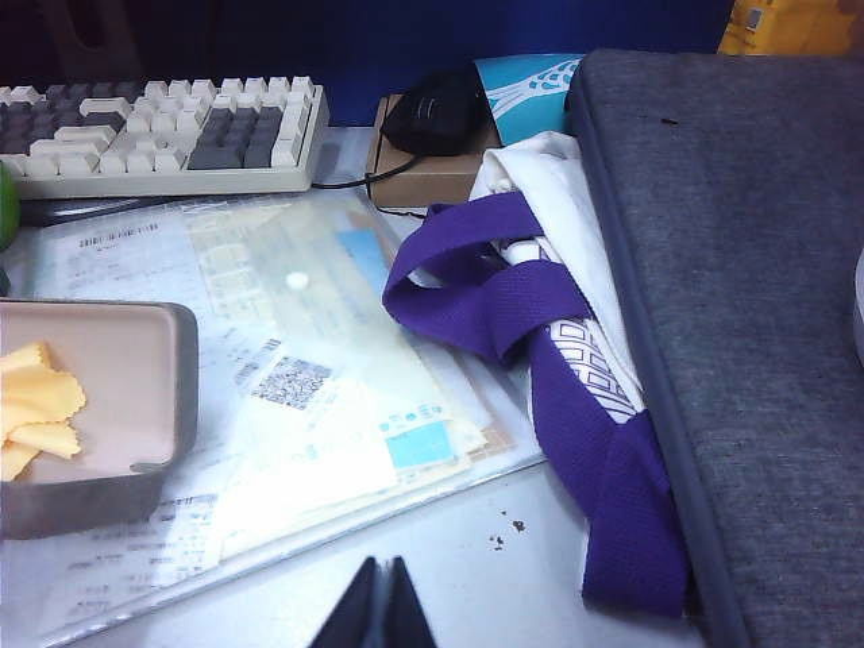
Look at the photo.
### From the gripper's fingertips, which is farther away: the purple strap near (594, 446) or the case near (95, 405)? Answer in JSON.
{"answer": "case"}

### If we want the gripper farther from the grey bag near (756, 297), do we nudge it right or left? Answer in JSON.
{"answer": "left"}

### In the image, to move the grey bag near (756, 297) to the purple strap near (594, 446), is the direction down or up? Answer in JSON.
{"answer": "down"}

